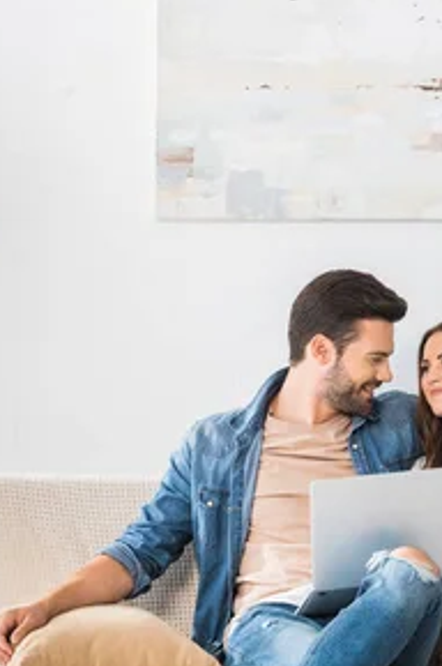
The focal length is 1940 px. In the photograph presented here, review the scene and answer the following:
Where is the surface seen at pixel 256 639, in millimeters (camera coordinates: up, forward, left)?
(-520, 3270, -60)

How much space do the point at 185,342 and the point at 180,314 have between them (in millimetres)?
57

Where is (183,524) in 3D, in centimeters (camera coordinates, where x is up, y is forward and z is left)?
(-35, 352, 7)

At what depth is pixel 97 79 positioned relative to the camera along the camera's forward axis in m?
3.97

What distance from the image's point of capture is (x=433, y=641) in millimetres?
3167

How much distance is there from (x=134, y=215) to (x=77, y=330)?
10.3 inches

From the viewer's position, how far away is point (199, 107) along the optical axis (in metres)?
3.92

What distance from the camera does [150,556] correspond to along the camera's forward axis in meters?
3.47

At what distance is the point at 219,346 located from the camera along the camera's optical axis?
3.96 meters

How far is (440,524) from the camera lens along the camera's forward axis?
10.5ft

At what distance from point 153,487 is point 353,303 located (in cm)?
53

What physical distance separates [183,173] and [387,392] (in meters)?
0.63

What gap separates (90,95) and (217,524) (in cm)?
99

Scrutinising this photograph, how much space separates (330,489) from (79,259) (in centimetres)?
103

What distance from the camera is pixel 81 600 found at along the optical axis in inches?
131

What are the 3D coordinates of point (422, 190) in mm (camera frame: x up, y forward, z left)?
(286, 3901, -405)

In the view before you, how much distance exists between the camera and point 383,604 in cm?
300

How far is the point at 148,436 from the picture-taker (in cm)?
396
